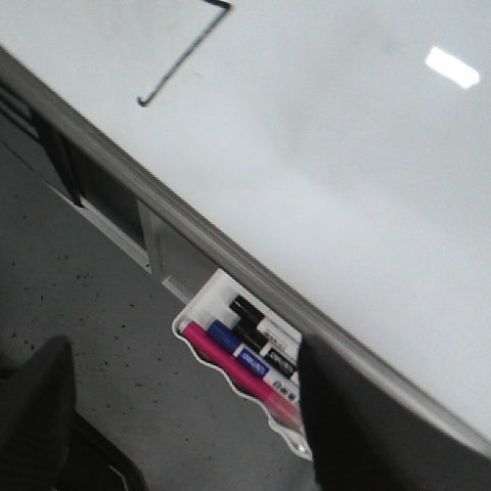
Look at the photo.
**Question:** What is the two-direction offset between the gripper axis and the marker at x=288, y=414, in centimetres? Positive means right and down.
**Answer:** (8.2, 21.2)

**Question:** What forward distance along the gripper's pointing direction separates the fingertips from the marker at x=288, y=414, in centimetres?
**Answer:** 23.5

